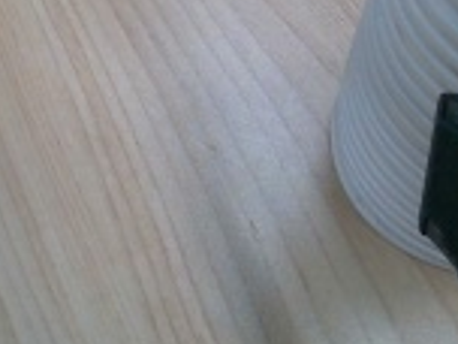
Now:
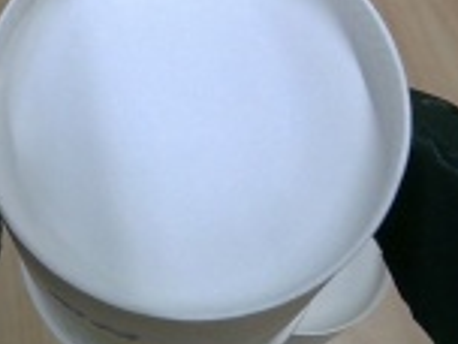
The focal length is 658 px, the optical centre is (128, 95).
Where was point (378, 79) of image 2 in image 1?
moved
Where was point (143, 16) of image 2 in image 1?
out of view
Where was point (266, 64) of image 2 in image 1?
out of view
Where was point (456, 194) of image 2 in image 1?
on the gripper
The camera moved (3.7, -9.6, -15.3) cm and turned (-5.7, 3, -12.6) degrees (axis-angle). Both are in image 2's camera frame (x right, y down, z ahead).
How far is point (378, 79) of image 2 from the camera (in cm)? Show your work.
Match in image 1: it moved, so can't triangulate
Depth by eye ~ 8.3 cm
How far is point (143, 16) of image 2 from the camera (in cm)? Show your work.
Match in image 1: out of view, so can't triangulate
Depth by eye ~ 8.9 cm
